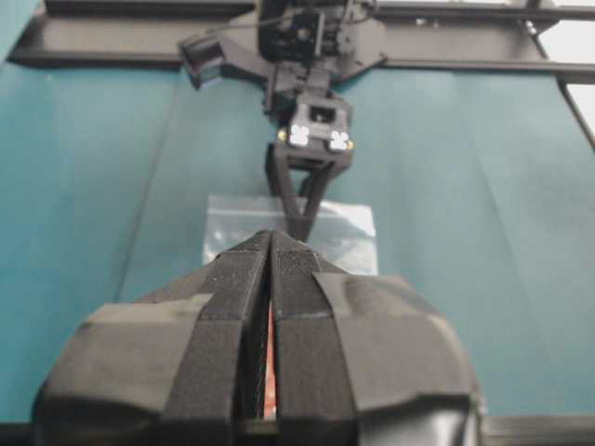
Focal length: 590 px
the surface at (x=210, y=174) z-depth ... 55.7 centimetres
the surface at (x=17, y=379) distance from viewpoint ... 40.2 centimetres
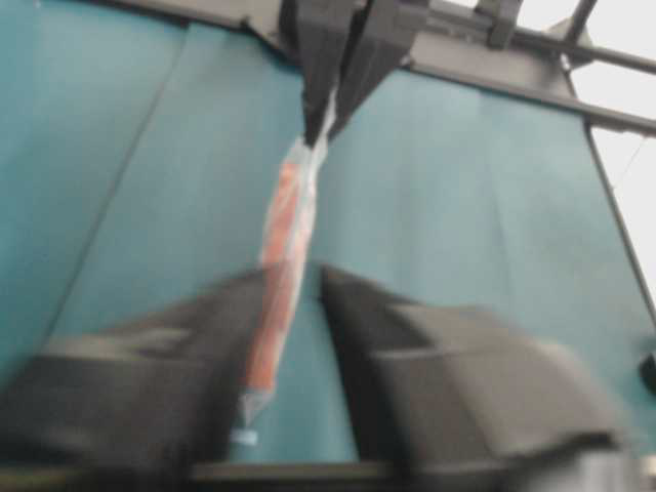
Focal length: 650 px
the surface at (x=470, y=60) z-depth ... 74.7 centimetres
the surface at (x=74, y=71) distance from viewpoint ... 60.0 centimetres
